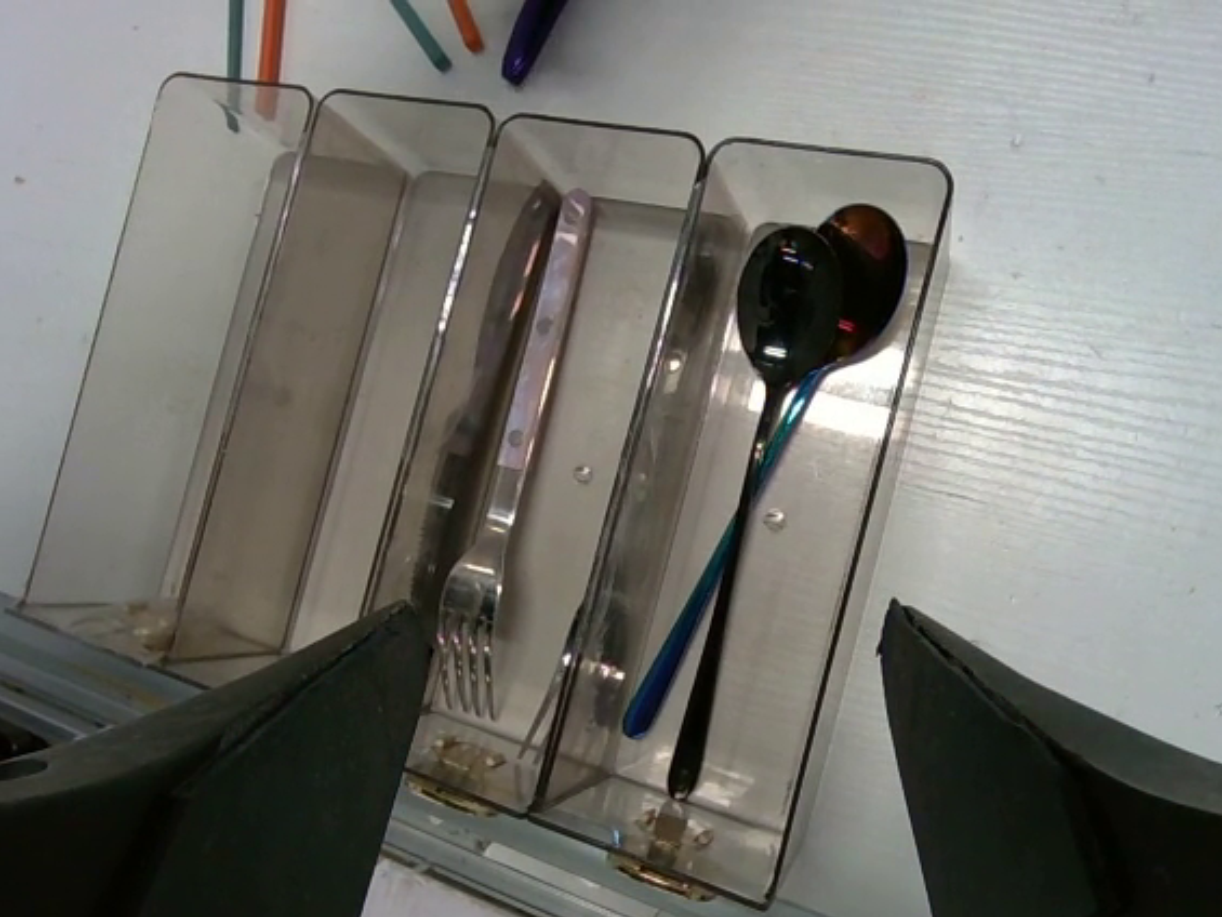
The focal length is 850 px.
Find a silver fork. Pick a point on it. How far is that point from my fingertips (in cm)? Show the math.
Where the fingertips would meet: pixel (652, 626), depth ≈ 14.9 cm
Silver fork: pixel (468, 604), depth ≈ 33.1 cm
Ahead = object depth − fingertip depth = 33.1 − 14.9 = 18.2 cm
Right of the fingertips ≈ -8.0 cm
Down from the fingertips ≈ 1.2 cm
Distance = √(ahead² + right² + down²) = √(18.2² + (-8.0)² + 1.2²) = 19.9 cm
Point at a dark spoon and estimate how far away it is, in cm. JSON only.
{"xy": [797, 290], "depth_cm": 28.9}
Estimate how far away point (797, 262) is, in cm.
28.8
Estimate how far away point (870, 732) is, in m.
0.300
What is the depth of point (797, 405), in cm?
31.2
